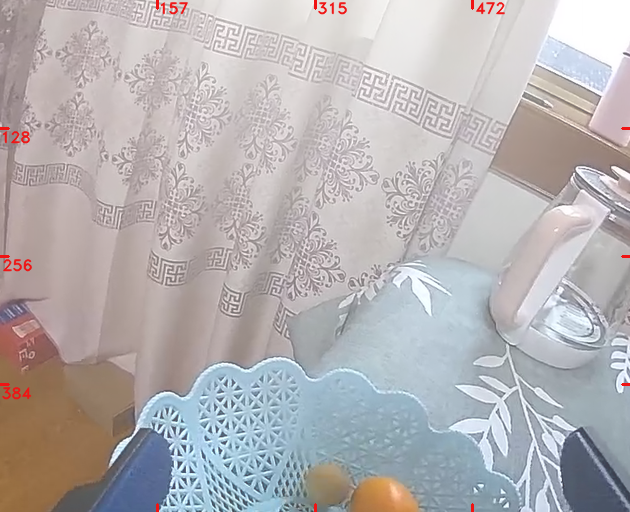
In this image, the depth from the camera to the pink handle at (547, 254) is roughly 40.4 cm.
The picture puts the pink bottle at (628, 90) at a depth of 57.7 cm.
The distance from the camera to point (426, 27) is 60.8 cm.
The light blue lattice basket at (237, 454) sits 25.5 cm from the camera.
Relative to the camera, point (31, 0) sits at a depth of 94.6 cm.
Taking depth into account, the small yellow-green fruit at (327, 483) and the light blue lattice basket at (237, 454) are 5.1 cm apart.
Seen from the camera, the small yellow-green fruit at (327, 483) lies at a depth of 25.1 cm.
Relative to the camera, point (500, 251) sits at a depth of 71.9 cm.
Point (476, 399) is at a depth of 38.0 cm.
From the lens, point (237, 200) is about 79.3 cm away.
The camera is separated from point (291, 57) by 67.9 cm.
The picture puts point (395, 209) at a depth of 69.5 cm.
